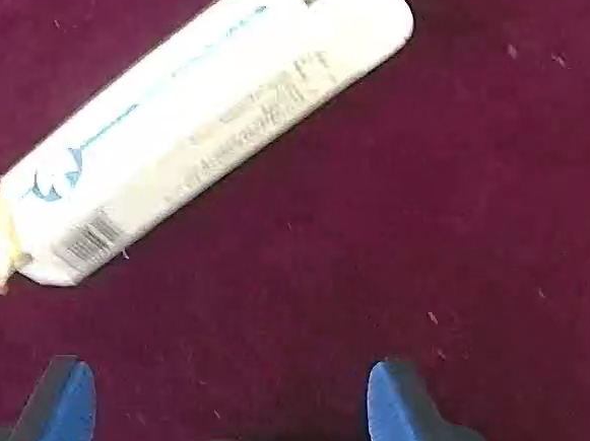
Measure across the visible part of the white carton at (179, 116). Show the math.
Actual size ≈ 4.1 cm
Edges: (139, 60), (224, 177)
Size in the image = √((224 − 139)² + (177 − 60)²) = 145 px
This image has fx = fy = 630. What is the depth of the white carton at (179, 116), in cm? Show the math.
Depth = focal length × actual size ÷ size in the image = 630 × 4.1 ÷ 145 = 17.8 cm
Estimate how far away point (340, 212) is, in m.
0.169
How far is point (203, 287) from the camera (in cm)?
17.9
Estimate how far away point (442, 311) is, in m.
0.153
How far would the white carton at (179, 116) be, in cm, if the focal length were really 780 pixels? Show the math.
Depth = focal length × actual size ÷ size in the image = 780 × 4.1 ÷ 145 = 22.1 cm
